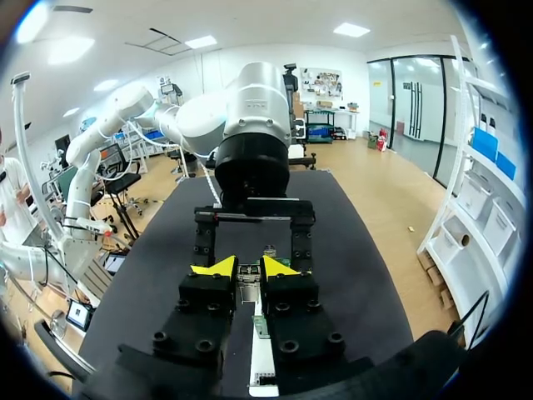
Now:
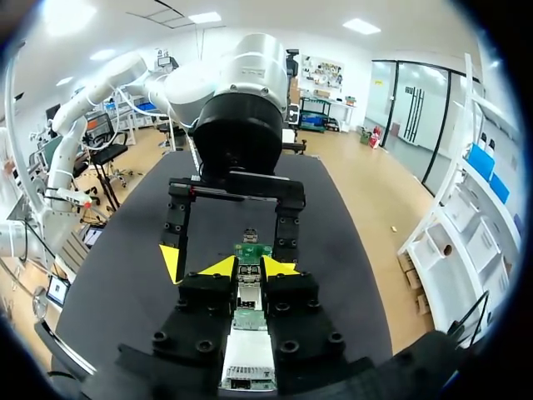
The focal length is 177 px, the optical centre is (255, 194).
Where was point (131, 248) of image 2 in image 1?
[156, 273]
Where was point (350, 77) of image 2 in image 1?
[348, 83]
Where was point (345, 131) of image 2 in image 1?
[352, 138]
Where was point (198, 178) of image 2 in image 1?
[220, 206]
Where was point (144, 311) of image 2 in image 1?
hidden
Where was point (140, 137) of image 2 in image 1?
[151, 164]
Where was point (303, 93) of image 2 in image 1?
[306, 106]
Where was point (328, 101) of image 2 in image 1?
[331, 110]
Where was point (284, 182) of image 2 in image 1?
[295, 203]
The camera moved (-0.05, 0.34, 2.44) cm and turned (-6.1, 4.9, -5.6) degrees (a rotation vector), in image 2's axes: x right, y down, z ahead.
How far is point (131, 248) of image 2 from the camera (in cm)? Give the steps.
In image 1: (156, 273)
Lens distortion: too large to triangulate
Depth ≈ 31.8 cm
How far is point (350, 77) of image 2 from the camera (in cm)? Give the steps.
In image 1: (348, 83)
Lens distortion: too large to triangulate
Depth ≈ 309.6 cm
